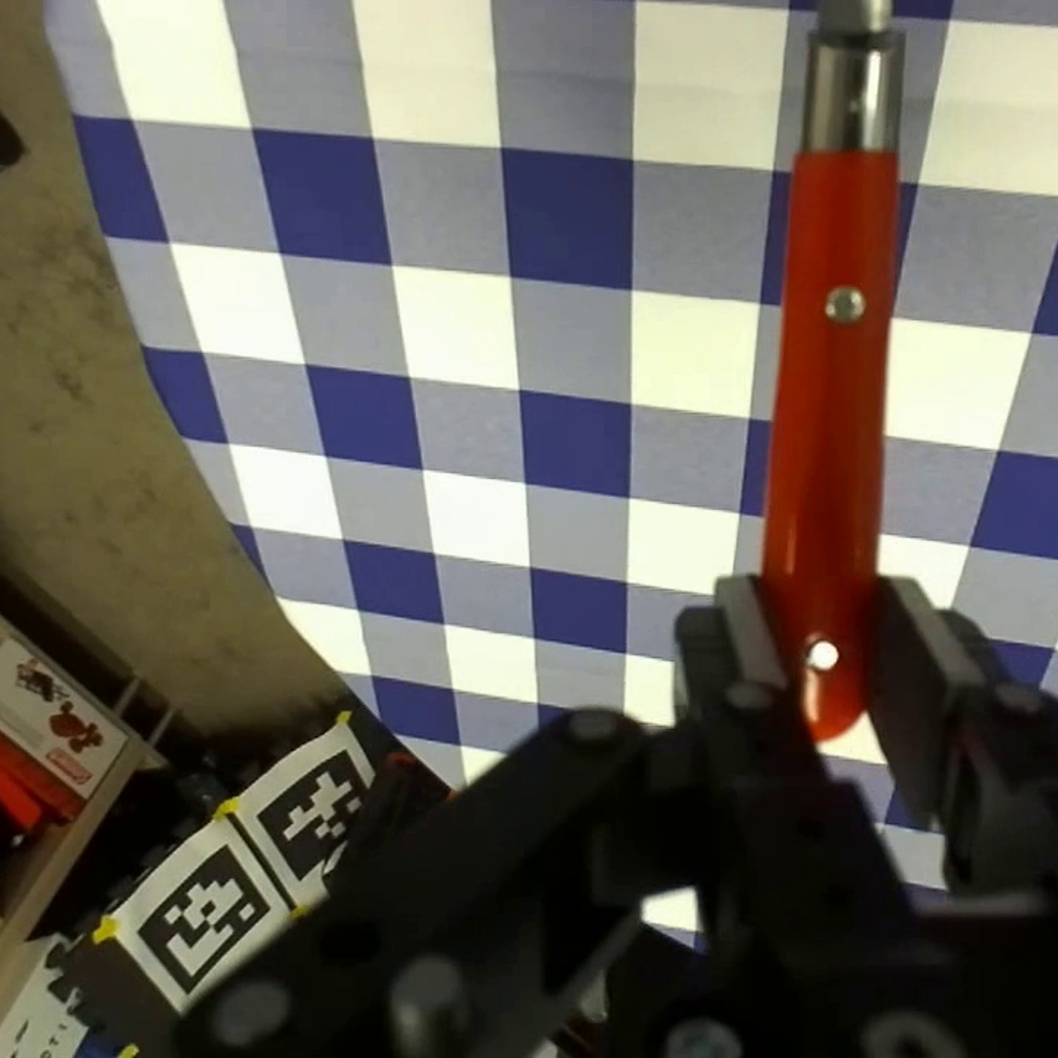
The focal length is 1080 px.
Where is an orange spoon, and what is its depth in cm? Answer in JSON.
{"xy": [835, 382], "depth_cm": 15.4}
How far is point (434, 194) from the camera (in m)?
0.34
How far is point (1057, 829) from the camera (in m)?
0.10
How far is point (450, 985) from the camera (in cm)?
8.7
